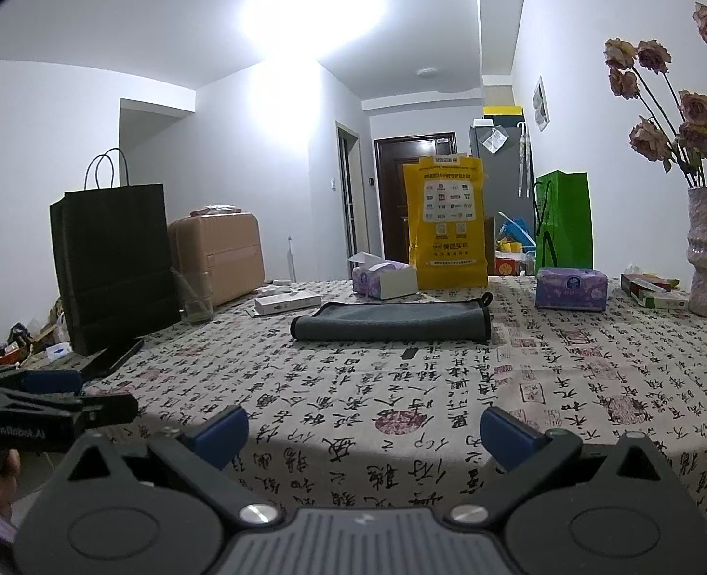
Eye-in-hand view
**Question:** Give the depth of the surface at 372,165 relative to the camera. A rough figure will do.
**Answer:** 5.1 m

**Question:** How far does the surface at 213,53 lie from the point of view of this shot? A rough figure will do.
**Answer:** 2.7 m

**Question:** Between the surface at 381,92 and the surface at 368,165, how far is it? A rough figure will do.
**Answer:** 1.1 m

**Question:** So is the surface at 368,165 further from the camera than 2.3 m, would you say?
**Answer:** Yep

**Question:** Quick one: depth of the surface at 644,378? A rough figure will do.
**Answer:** 0.3 m

